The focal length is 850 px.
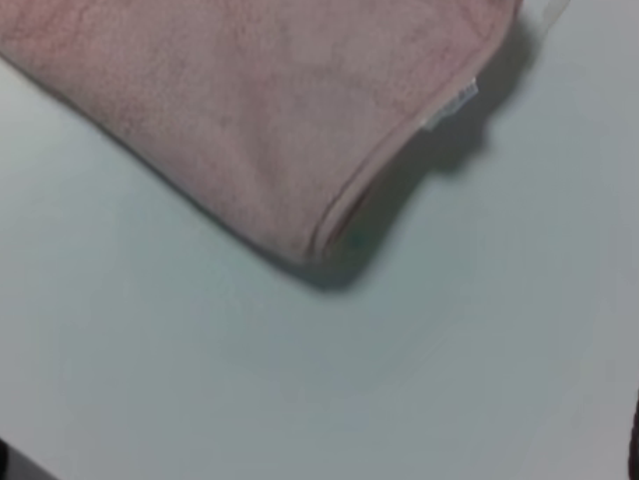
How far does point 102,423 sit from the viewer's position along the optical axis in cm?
36.0

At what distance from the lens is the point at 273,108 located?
34.8 cm

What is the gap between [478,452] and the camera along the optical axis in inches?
14.37

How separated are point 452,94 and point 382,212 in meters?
0.06

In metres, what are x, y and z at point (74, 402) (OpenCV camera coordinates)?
(-0.103, 0.068, 0.360)

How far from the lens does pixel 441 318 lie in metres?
0.37

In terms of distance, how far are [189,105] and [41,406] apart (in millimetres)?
141

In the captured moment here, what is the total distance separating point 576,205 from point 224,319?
0.524 feet

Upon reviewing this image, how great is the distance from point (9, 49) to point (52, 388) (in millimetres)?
143

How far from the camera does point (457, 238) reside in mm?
371

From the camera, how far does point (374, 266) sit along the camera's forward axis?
36.9 cm

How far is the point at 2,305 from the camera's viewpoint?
36.1cm

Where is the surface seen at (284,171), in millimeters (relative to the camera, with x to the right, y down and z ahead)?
(-14, -28, 346)

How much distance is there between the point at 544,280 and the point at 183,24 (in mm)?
188

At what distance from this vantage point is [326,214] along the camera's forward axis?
1.096ft

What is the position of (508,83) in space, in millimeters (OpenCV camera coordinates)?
(83, -69, 377)

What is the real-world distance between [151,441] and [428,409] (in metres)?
0.12

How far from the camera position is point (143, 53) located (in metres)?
0.35
